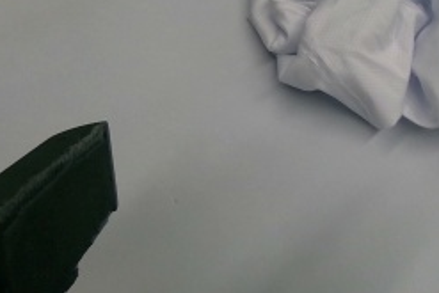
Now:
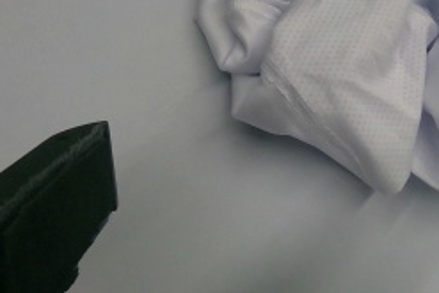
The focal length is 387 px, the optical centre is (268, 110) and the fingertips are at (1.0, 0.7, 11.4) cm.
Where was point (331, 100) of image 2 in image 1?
[345, 64]
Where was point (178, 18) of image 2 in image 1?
[235, 17]
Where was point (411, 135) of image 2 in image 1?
[401, 89]
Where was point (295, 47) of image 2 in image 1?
[321, 31]
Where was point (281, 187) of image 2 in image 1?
[312, 127]
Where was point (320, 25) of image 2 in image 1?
[337, 17]
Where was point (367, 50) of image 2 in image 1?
[369, 32]
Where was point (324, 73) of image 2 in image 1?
[340, 47]
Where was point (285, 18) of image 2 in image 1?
[313, 13]
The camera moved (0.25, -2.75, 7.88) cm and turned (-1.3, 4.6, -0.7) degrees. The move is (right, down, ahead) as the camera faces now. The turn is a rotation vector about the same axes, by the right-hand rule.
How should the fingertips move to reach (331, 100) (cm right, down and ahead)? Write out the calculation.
Same point in image 1: (345, 64)
Lens distortion: small
Without the rotation = (345, 64) rotated by (1.3, -4.6, 0.7) degrees = (314, 56)
Parallax in y = 56 - 100 = -44 px
Pixels from centre = 56 - 110 = -54 px
Depth = (focal length * move down - pixels from centre * move ahead) / parallax = (387 * (-2.75) - (-54) * 7.88) / (-44) = (-1064.25 - (-425.52)) / (-44) = -638.73 / (-44) = 14.5 cm
Right of the camera = (x - centre x) * depth / focal length = (331 - 268) * 14.5 / 387 = 2.4 cm
Down from the camera = (y - centre y) * depth / focal length = (100 - 110) * 14.5 / 387 = -0.4 cm
From the fingertips = (right, down, depth) - fingertips = (2.4, -0.4, 14.5) - (1.0, 0.7, 11.4) = (1.4, -1.1, 3.1) cm
Between the fingers? no
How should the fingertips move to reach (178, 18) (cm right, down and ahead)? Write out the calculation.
Same point in image 1: (235, 17)
Lens distortion: small
Without the rotation = (235, 17) rotated by (1.3, -4.6, 0.7) degrees = (204, 6)
Parallax in x = 204 - 178 = 26 px
Pixels from centre = 204 - 268 = -64 px
Depth = (focal length * move right - pixels from centre * move ahead) / parallax = (387 * 0.25 - (-64) * 7.88) / 26 = (96.75 - (-504.32)) / 26 = 601.07 / 26 = 23.1 cm
Right of the camera = (x - centre x) * depth / focal length = (178 - 268) * 23.1 / 387 = -5.4 cm
Down from the camera = (y - centre y) * depth / focal length = (18 - 110) * 23.1 / 387 = -5.5 cm
From the fingertips = (right, down, depth) - fingertips = (-5.4, -5.5, 23.1) - (1.0, 0.7, 11.4) = (-6.4, -6.2, 11.7) cm
Between the fingers? no
